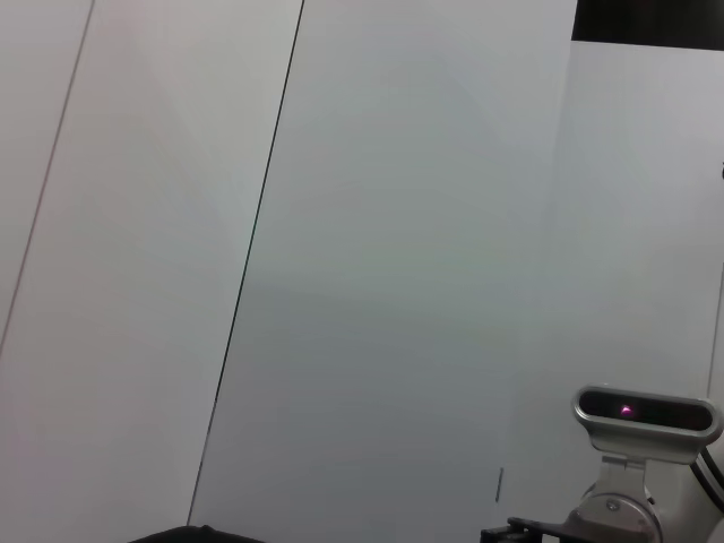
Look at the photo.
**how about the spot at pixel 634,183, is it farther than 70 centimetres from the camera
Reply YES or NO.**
YES

